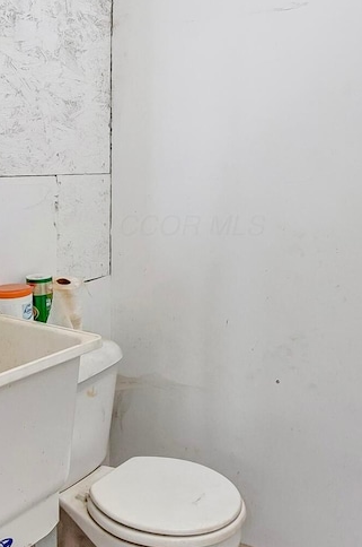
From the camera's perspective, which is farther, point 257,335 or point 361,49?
point 257,335

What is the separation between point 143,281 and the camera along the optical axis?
1.96 m

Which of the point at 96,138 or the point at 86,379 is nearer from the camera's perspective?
the point at 86,379

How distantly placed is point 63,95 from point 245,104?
0.53 metres

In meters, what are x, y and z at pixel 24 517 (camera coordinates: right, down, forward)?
(-0.27, 0.42, 1.09)

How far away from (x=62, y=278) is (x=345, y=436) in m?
0.90

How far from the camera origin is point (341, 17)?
60.2 inches

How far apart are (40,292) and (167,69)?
770 mm

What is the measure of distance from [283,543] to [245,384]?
472 mm

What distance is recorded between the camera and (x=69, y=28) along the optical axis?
1715 millimetres

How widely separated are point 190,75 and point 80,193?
0.49m

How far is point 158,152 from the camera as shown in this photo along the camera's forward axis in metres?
1.87

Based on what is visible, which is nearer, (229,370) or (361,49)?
(361,49)

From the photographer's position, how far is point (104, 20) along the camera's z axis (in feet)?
6.07

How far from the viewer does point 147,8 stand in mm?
1813

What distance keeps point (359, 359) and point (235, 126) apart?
2.42 feet

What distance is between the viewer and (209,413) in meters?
1.91

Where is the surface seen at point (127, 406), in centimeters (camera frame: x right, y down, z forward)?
(-17, 43, 205)

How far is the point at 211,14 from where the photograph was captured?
5.62 feet

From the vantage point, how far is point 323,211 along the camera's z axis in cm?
163

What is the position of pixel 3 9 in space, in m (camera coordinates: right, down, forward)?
(-0.45, -0.67, 1.50)
